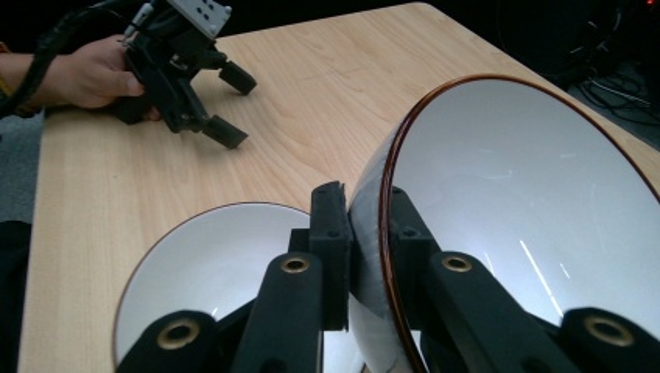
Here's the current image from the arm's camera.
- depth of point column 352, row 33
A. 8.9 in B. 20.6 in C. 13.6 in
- B. 20.6 in
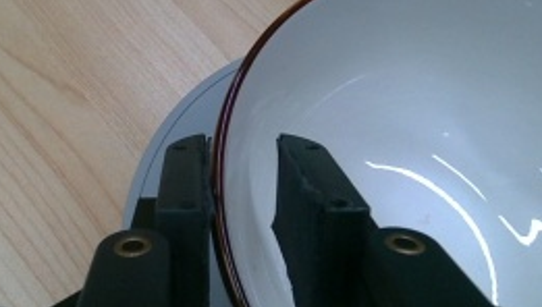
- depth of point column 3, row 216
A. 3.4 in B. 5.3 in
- B. 5.3 in
